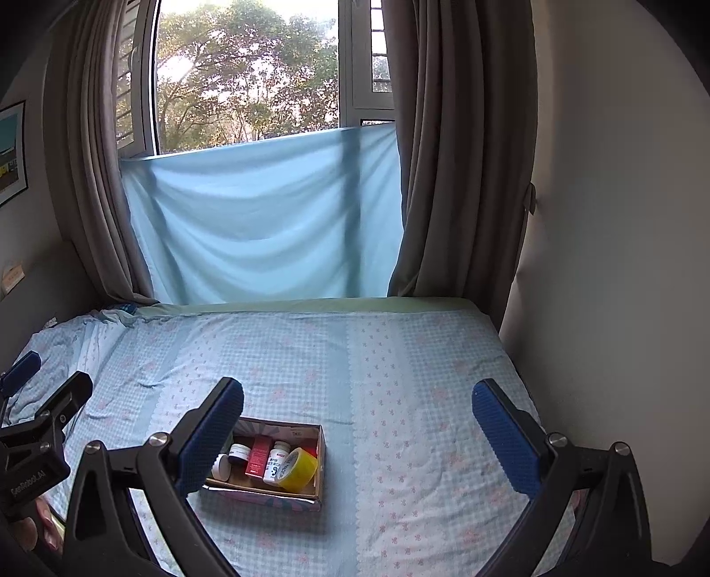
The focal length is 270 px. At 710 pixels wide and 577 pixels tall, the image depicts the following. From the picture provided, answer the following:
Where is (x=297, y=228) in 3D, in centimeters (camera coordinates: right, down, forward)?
(-24.0, -31.1, 107.8)

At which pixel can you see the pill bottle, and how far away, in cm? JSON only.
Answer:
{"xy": [275, 462], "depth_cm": 50.0}

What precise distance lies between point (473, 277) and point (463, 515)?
0.860 metres

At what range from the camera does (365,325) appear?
90.3 centimetres

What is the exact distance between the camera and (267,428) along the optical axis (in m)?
0.540

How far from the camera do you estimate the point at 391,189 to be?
0.994 metres

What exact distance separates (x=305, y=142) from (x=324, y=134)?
78mm

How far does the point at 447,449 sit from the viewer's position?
55.1 centimetres

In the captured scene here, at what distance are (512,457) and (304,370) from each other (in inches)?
28.83

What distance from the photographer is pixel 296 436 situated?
55.1 cm

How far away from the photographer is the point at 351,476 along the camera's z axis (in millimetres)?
518

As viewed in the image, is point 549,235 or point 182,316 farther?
point 182,316

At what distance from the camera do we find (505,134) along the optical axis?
0.672 metres

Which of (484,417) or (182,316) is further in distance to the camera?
(182,316)

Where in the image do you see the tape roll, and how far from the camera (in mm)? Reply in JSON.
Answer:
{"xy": [300, 475], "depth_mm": 429}

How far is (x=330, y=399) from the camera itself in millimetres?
686

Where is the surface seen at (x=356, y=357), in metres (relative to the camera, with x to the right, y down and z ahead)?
(0.004, 0.160, 0.797)

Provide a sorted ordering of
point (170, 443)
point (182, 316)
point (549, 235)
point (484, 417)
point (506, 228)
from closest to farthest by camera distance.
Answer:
1. point (170, 443)
2. point (484, 417)
3. point (549, 235)
4. point (506, 228)
5. point (182, 316)

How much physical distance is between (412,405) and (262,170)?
38.18 inches

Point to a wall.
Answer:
(621,266)
